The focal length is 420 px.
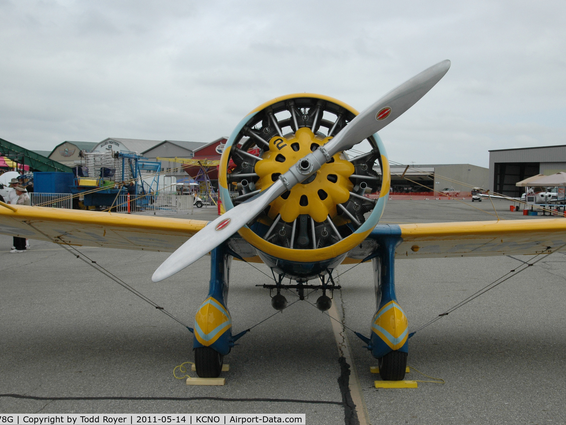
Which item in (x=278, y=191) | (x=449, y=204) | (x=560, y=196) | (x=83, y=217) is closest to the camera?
(x=278, y=191)

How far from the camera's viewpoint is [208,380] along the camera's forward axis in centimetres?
364

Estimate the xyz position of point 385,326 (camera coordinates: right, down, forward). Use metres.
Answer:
(0.91, 1.01, 3.70)

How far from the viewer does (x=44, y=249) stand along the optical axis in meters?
12.3

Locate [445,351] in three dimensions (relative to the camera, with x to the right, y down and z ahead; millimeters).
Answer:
(1718, 1461, 4368)

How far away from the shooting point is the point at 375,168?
348 cm

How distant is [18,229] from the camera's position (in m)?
4.40

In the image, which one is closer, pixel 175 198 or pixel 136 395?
pixel 136 395

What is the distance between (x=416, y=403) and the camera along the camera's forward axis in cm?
323

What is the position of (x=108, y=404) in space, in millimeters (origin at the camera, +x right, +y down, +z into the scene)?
(-1325, 1458, 3227)

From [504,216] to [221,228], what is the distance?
82.5 feet

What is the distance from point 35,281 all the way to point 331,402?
6.79 m

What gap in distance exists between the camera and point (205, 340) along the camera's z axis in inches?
143

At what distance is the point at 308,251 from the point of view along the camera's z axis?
3.09 metres

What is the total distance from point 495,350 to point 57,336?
486 cm

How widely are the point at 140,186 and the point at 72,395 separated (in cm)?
2384

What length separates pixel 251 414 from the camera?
121 inches

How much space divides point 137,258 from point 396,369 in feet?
28.3

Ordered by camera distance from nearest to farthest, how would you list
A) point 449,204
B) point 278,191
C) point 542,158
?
point 278,191, point 449,204, point 542,158

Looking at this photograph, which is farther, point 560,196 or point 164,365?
point 560,196

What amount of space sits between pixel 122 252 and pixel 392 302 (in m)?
9.54

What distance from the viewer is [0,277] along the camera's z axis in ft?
26.9

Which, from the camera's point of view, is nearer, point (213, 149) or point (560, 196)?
point (560, 196)
